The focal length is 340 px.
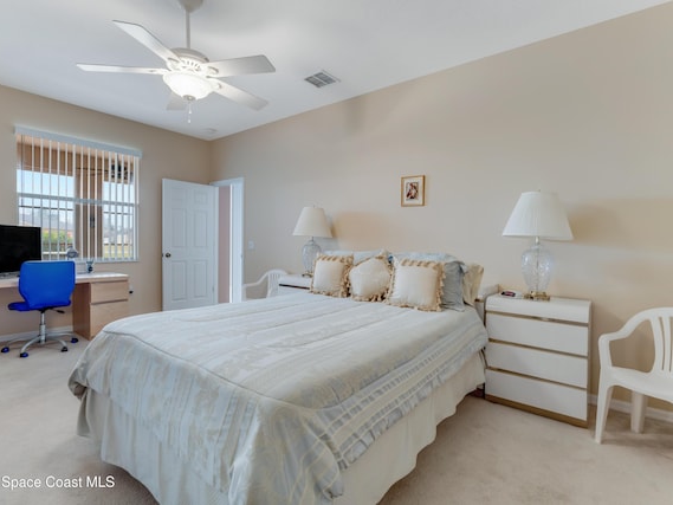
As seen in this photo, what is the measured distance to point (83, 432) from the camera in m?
1.88

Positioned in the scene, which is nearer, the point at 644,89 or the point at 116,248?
the point at 644,89

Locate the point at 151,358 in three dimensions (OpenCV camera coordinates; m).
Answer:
(-0.81, 0.47, 1.48)

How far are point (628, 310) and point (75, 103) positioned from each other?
5890 mm

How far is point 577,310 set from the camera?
223 cm

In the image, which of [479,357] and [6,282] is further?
[6,282]

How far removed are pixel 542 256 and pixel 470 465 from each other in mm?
1546

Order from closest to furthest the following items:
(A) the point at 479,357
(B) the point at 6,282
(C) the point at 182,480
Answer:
(C) the point at 182,480
(A) the point at 479,357
(B) the point at 6,282

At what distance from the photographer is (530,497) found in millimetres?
1607

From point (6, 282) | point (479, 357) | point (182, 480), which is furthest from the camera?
point (6, 282)

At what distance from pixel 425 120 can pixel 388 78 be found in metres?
0.55

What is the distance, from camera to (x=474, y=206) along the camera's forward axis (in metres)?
3.06

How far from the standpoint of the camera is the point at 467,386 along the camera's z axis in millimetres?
2322

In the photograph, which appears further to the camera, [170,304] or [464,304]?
[170,304]

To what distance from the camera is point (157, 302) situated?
4.97 m

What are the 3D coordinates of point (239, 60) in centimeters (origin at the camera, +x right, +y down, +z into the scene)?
(-59, -116, 205)

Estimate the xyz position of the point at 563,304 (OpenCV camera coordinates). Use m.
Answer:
(1.54, 0.35, 2.32)

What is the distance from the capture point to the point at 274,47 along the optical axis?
9.20ft

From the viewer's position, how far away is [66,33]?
2.62 metres

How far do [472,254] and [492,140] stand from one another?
101cm

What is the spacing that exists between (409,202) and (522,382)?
1840 millimetres

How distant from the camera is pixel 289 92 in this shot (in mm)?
3670

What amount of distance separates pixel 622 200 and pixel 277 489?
2.87m
